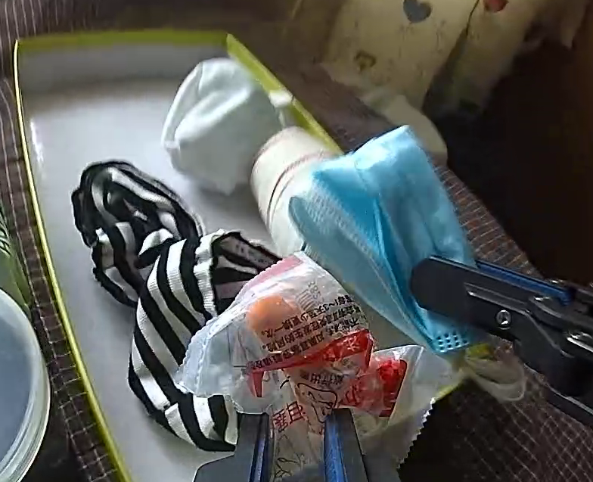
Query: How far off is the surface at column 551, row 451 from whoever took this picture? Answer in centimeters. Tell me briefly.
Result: 19.4 centimeters.
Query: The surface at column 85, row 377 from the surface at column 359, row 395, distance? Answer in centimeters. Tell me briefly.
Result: Just about 7.9 centimeters.
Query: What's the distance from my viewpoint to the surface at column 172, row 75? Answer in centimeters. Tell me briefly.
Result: Roughly 30.7 centimeters from the viewpoint.
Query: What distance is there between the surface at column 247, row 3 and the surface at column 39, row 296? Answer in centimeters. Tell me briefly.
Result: Roughly 40.7 centimeters.
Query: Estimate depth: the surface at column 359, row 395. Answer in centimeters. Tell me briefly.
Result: About 11.8 centimeters.
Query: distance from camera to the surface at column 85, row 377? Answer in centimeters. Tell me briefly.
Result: It's about 12.2 centimeters away.
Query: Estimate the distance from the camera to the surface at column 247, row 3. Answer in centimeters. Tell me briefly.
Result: 46.0 centimeters or so.
